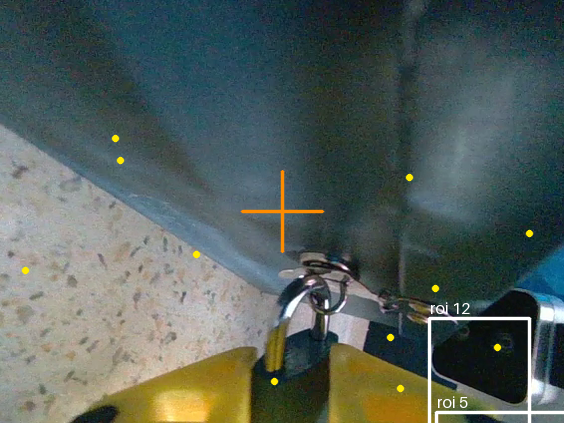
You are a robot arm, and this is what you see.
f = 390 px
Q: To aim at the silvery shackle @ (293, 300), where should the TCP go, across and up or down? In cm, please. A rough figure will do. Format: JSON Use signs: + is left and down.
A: {"left_cm": 0, "down_cm": -2}
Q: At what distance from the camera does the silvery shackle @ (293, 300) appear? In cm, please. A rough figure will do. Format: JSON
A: {"estimate_cm": 9}
